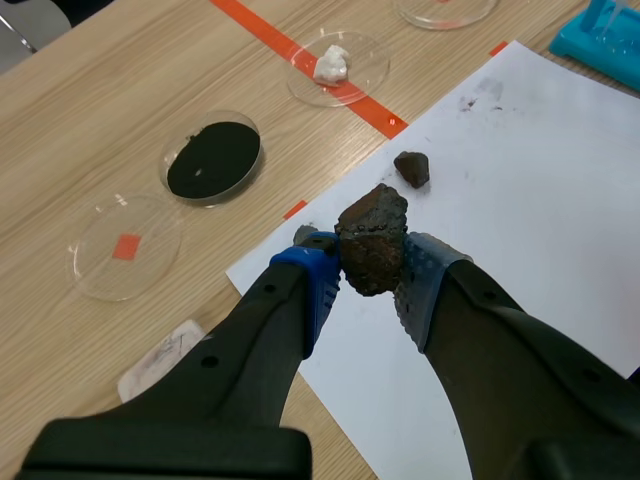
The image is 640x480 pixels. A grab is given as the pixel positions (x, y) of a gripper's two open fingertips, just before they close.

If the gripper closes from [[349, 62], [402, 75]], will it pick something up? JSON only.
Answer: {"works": false, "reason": "misses"}

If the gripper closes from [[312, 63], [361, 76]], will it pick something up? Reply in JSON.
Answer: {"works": true}

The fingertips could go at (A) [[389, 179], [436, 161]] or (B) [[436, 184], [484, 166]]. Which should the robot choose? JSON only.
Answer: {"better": "A", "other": "misses"}

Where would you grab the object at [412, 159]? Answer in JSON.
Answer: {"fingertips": [[379, 173], [445, 173]]}

